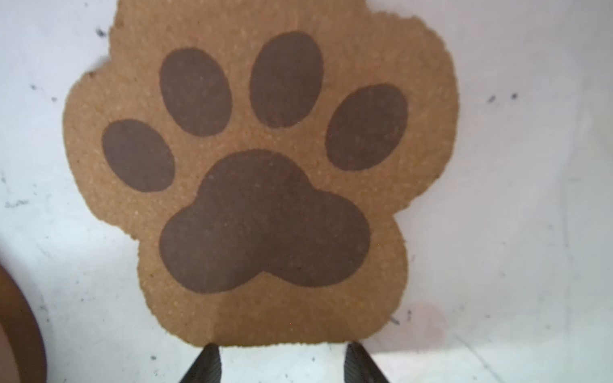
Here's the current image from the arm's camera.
Measure how far pixel (498, 217) and pixel (172, 153) are from each other. In m, please. Just the number.
0.104
Distance of pixel (205, 3) from the lens, in m? Just the number.
0.075
checking depth order, pixel (183, 150) or pixel (133, 362) nearer the camera?
pixel (183, 150)
From where this photo was taken, how far away is pixel (563, 243), in m? Just the number.
0.093
From the camera's point of view, is pixel (172, 153) more than 0.036 m away?
Yes.
